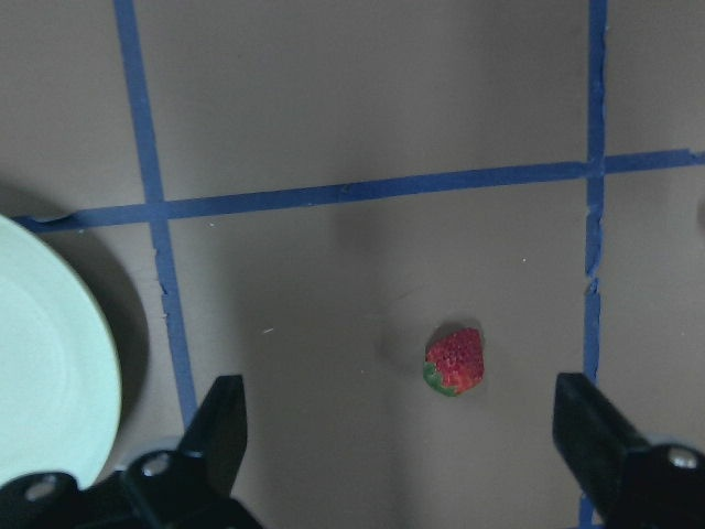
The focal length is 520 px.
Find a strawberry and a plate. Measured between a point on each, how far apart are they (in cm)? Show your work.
Strawberry: pixel (454, 368), depth ≈ 27.2 cm
Plate: pixel (60, 371), depth ≈ 27.9 cm
Difference across the image ≈ 21.3 cm
Depth difference = 27.9 - 27.2 = 0.7 cm
Total distance = sqrt(difference across the image^2 + depth difference^2) = sqrt(21.3^2 + 0.7^2) = 21.3 cm
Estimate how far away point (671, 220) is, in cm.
29.1
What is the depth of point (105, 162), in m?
0.263
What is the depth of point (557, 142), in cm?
27.7
